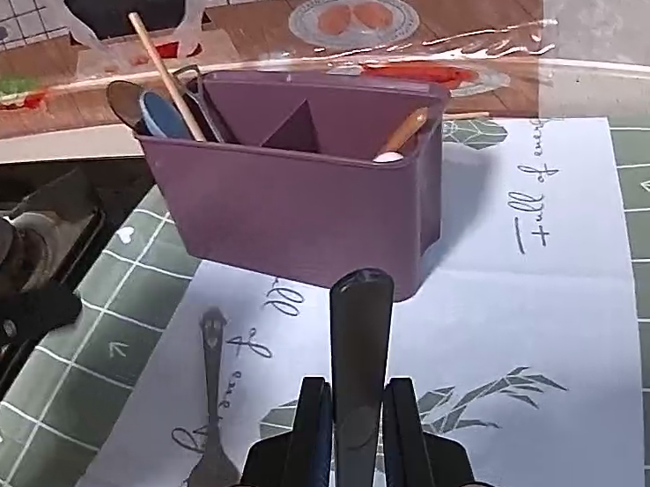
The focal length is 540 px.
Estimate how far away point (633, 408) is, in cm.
25.9
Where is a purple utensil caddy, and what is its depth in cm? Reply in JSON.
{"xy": [298, 201], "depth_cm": 30.7}
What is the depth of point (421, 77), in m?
0.465
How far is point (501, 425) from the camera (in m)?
0.268
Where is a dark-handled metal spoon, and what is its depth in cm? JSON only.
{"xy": [215, 471], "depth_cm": 26.8}
